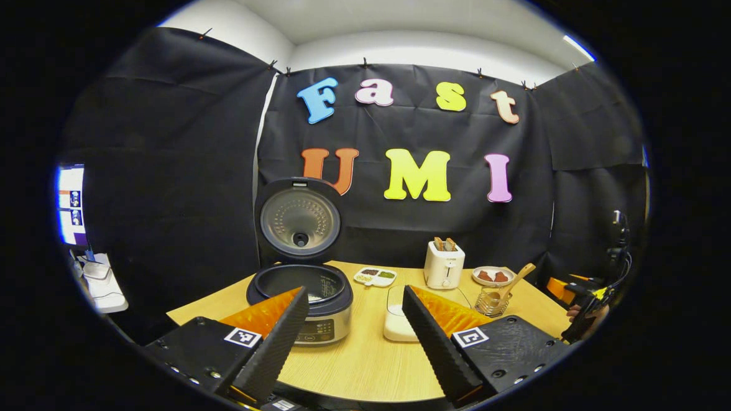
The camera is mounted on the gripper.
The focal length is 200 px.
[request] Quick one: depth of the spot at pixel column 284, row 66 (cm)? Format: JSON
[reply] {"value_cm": 105.0}
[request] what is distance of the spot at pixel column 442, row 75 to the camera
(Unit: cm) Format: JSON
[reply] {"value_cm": 87.4}
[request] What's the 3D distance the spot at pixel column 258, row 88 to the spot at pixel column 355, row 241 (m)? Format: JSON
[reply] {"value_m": 1.197}
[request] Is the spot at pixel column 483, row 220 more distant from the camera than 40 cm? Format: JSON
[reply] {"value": true}
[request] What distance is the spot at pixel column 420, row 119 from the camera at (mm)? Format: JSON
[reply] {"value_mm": 924}
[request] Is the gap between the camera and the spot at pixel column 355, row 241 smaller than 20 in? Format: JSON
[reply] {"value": false}
